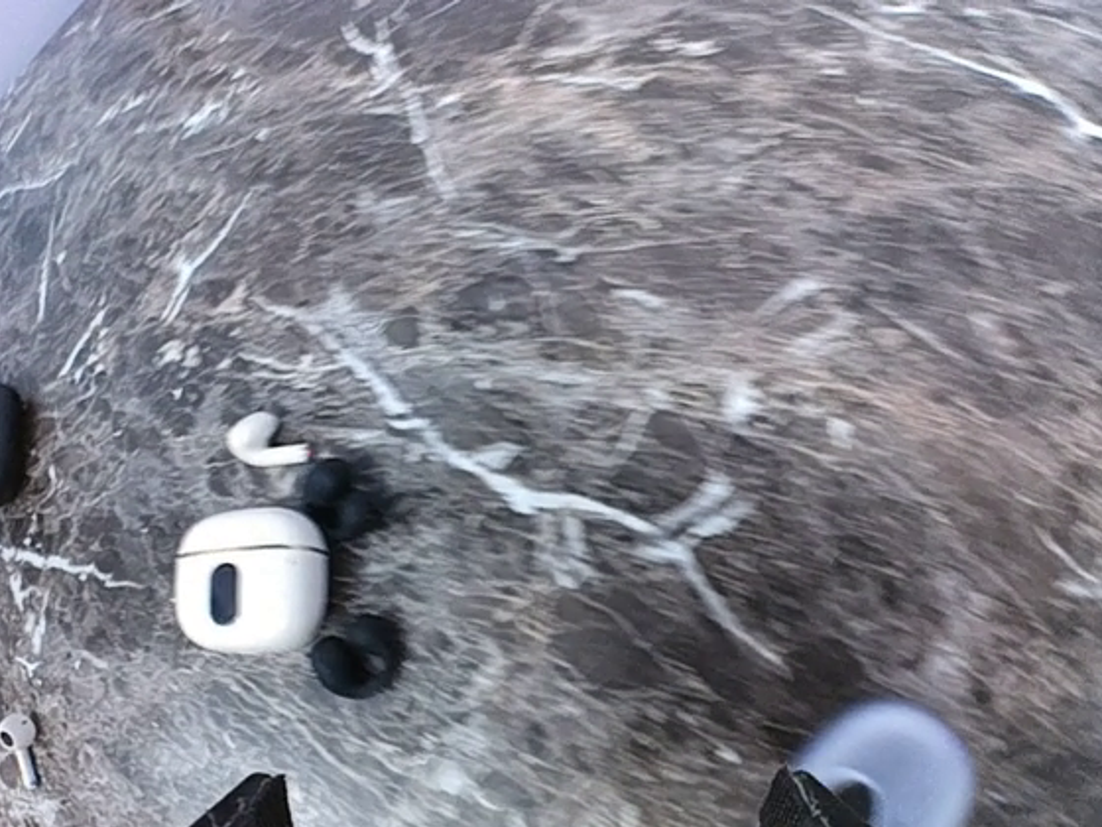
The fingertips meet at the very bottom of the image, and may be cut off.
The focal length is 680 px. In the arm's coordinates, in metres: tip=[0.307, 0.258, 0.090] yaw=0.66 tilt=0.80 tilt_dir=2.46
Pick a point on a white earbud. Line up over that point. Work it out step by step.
White earbud: at (252, 434)
Spot straight below the gripper: (595, 764)
Offset right in the image ≈ -0.112 m
Offset up in the image ≈ 0.102 m
Image right, in the arm's axes = (cos(yaw), sin(yaw)) = (cos(0.66), sin(0.66)) = (0.790, 0.613)
Image up, in the arm's axes = (-sin(yaw), cos(yaw)) = (-0.613, 0.790)
Move = offset right × image right + offset up × image up = -0.112 × (0.790, 0.613) + 0.102 × (-0.613, 0.790) = (-0.151, 0.012) m
New position = tip + move = (0.307, 0.258) + (-0.151, 0.012) = (0.156, 0.270) m
Distance to move = √((-0.151)² + 0.012²) = 0.151 m
Lined up already (within 0.02 m)? 0.151 ≥ 0.02, so no
